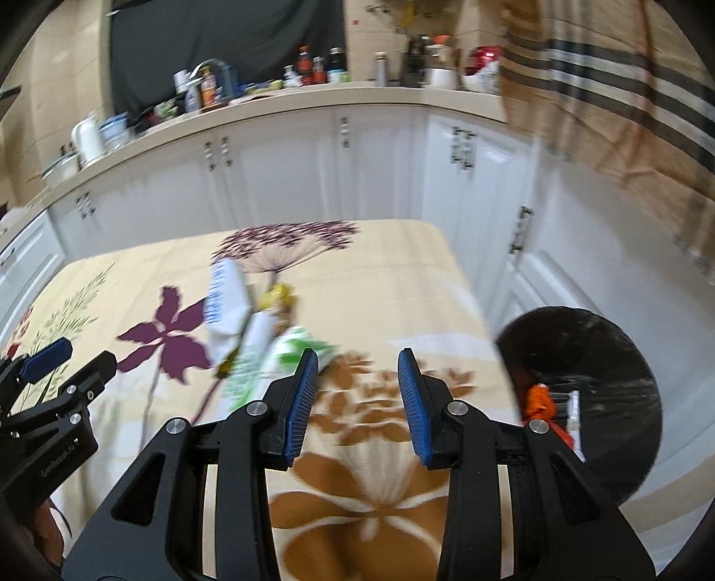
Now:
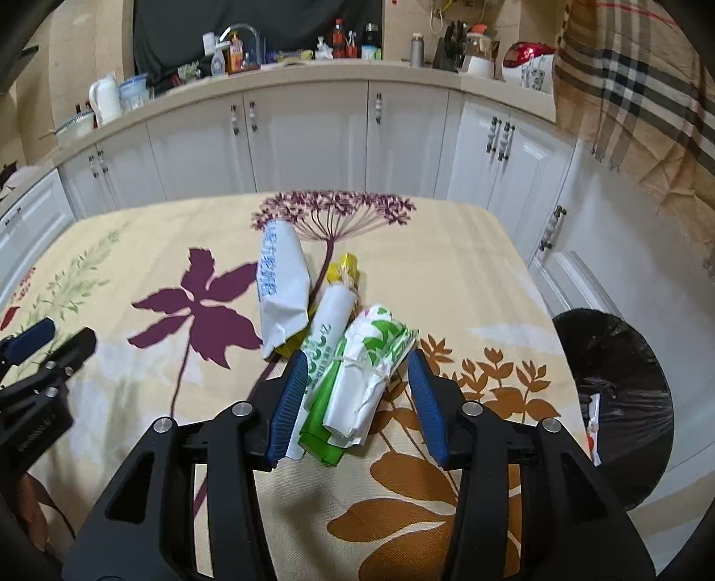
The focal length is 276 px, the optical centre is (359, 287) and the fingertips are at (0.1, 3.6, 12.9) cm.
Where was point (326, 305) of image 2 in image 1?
[252, 329]
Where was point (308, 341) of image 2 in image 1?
[238, 359]
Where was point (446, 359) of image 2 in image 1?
[364, 370]
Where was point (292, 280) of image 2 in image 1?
[232, 310]
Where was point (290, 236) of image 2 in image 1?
[234, 272]
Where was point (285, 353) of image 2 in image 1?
[227, 370]
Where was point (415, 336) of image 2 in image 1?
[335, 351]
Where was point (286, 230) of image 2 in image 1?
[230, 267]
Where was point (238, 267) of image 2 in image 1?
[199, 300]
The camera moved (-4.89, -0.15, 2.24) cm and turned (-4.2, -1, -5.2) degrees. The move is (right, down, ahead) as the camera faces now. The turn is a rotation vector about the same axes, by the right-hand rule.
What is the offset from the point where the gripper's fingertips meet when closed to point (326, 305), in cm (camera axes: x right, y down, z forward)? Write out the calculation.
Same point in image 1: (252, 329)
Lens distortion: too large to triangulate
Estimated depth ~ 14.8 cm
Right of the camera = (x - centre x) * depth / focal length = (326 - 359) * 14.8 / 276 = -1.8 cm
Down from the camera = (y - centre y) * depth / focal length = (305 - 287) * 14.8 / 276 = 1.0 cm
Offset = (right, down, depth) - fingertips = (-1.8, 1.0, 14.8) - (0.1, 3.6, 12.9) = (-1.9, -2.6, 1.9) cm
Would the fingertips close on that exact spot? no
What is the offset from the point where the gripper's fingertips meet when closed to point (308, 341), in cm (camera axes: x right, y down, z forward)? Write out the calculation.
Same point in image 1: (238, 359)
Lens distortion: too large to triangulate
Estimated depth ~ 13.9 cm
Right of the camera = (x - centre x) * depth / focal length = (308 - 359) * 13.9 / 276 = -2.6 cm
Down from the camera = (y - centre y) * depth / focal length = (341 - 287) * 13.9 / 276 = 2.7 cm
Offset = (right, down, depth) - fingertips = (-2.6, 2.7, 13.9) - (0.1, 3.6, 12.9) = (-2.7, -0.9, 1.0) cm
Would the fingertips close on that exact spot? maybe
